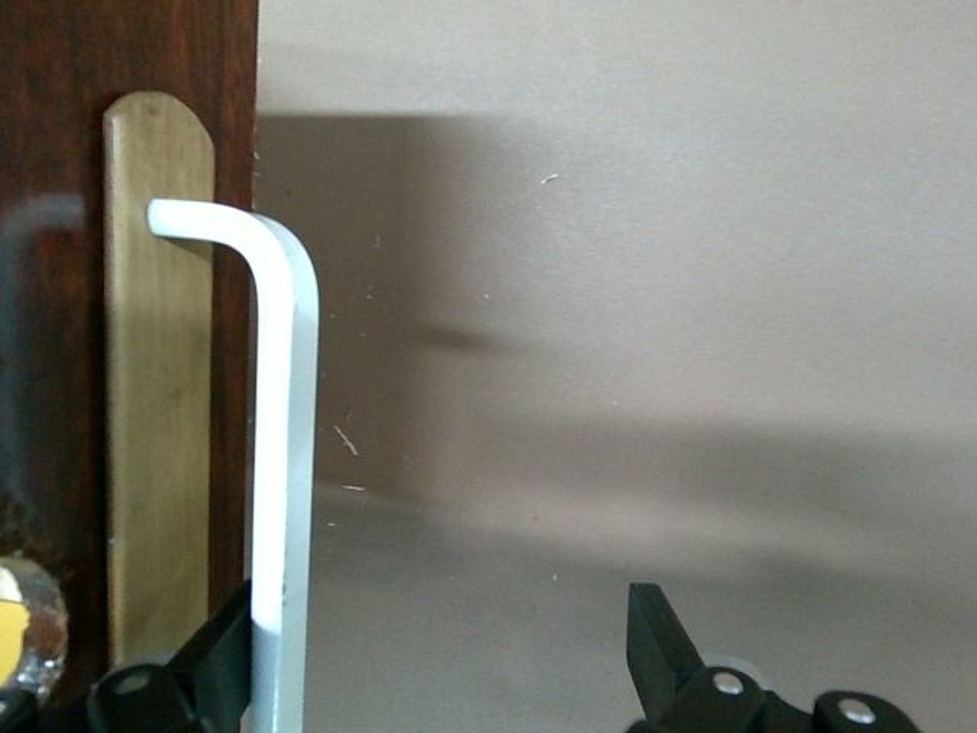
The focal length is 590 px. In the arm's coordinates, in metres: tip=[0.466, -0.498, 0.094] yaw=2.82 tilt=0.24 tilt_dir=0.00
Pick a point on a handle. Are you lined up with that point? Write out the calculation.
Handle: pixel (280, 263)
Where the gripper would land: (522, 474)
Offset right in the image ≈ -0.020 m
Offset up in the image ≈ 0.091 m
Image right, in the arm's axes = (cos(yaw), sin(yaw)) = (cos(2.82), sin(2.82)) = (-0.949, 0.316)
Image up, in the arm's axes = (-sin(yaw), cos(yaw)) = (-0.316, -0.949)
Move = offset right × image right + offset up × image up = -0.020 × (-0.949, 0.316) + 0.091 × (-0.316, -0.949) = (-0.010, -0.093) m
Target = tip + move = (0.466, -0.498) + (-0.010, -0.093) = (0.456, -0.591) m
Length of the move = √((-0.010)² + (-0.093)²) = 0.094 m
Lined up (within 0.02 m)? 0.094 ≥ 0.02, so no
